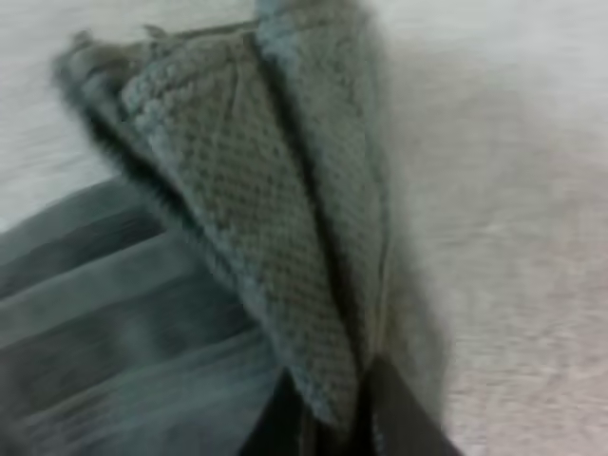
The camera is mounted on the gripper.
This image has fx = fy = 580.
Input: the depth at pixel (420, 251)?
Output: 21.6 centimeters or so.
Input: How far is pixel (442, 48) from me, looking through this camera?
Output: Estimated at 20.6 centimeters.
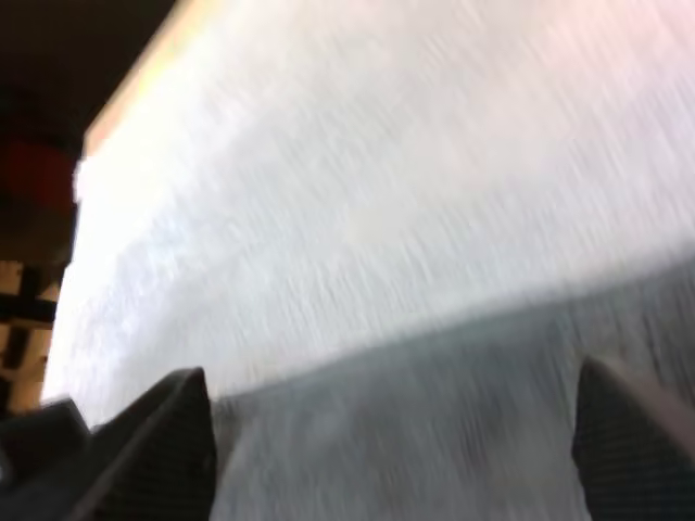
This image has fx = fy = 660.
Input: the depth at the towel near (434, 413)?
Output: 22.5 centimeters or so.
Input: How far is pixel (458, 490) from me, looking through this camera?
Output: Estimated at 21.0 centimeters.
